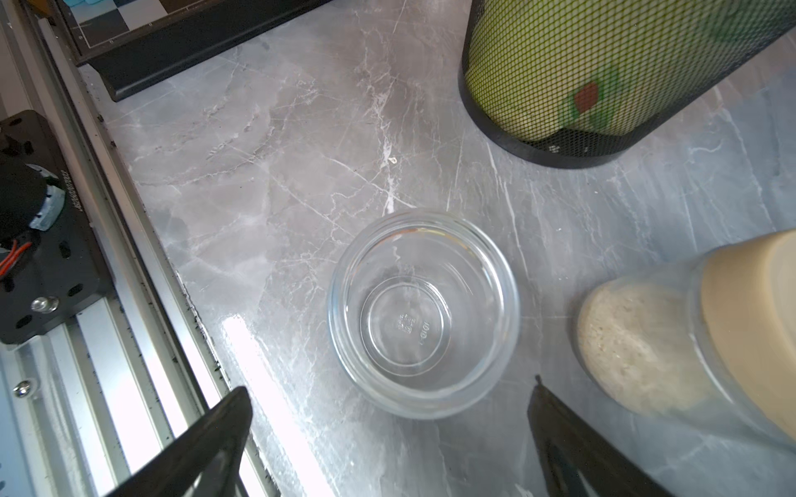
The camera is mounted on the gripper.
Query: distance from camera to the jar at (681, 326)? [centimetres] Roughly is fine. Don't use digits.
Result: thirteen centimetres
Query: Sideways, where's the jar at (681, 326) compared to the fingertips? [centimetres] Roughly is fine. Don't use digits.
Result: right by thirteen centimetres
